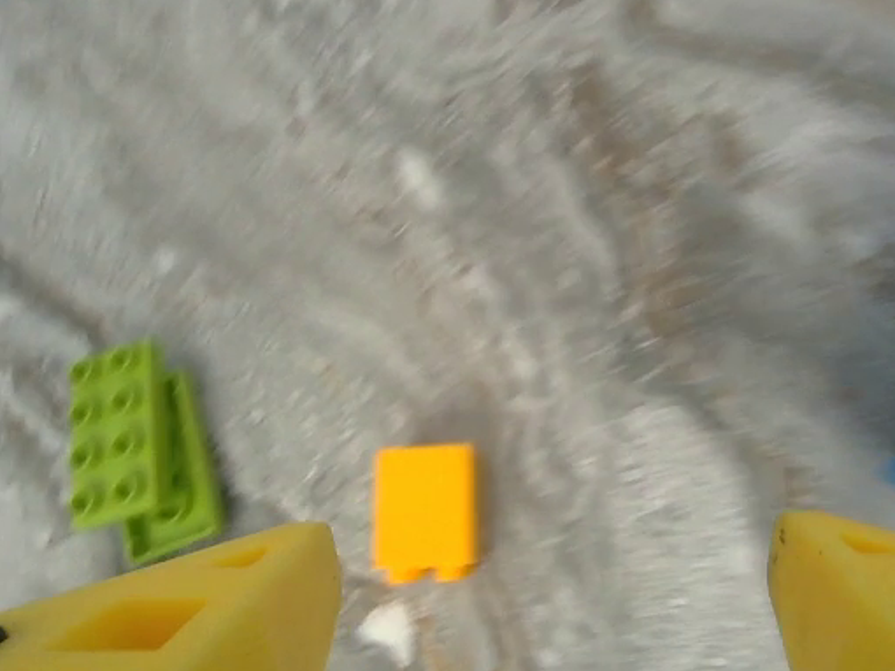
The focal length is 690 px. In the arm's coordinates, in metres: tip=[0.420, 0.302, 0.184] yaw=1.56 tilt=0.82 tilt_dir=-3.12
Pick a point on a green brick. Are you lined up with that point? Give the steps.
Green brick: at (116, 415)
Spot straight below the gripper: (571, 557)
Gap right in the picture ≈ -0.164 m
Gap up in the picture ≈ 0.050 m
Picture right, in the arm's axes = (cos(yaw), sin(yaw)) = (cos(1.56), sin(1.56)) = (0.011, 1.000)
Picture up, in the arm's axes = (-sin(yaw), cos(yaw)) = (-1.000, 0.011)
Move = gap right × picture right + gap up × picture up = -0.164 × (0.011, 1.000) + 0.050 × (-1.000, 0.011) = (-0.052, -0.163) m
New position = tip + move = (0.420, 0.302) + (-0.052, -0.163) = (0.368, 0.139) m
Length of the move = √((-0.052)² + (-0.163)²) = 0.171 m
Lined up (within 0.02 m)? 0.171 ≥ 0.02, so no
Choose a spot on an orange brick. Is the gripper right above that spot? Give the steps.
Orange brick: at (425, 503)
Spot straight below the gripper: (571, 557)
Gap right in the picture ≈ -0.047 m
Gap up in the picture ≈ 0.017 m
Picture right, in the arm's axes = (cos(yaw), sin(yaw)) = (cos(1.56), sin(1.56)) = (0.011, 1.000)
Picture up, in the arm's axes = (-sin(yaw), cos(yaw)) = (-1.000, 0.011)
Move = gap right × picture right + gap up × picture up = -0.047 × (0.011, 1.000) + 0.017 × (-1.000, 0.011) = (-0.018, -0.047) m
New position = tip + move = (0.420, 0.302) + (-0.018, -0.047) = (0.402, 0.255) m
Length of the move = √((-0.018)² + (-0.047)²) = 0.050 m
Lined up (within 0.02 m)? 0.050 ≥ 0.02, so no
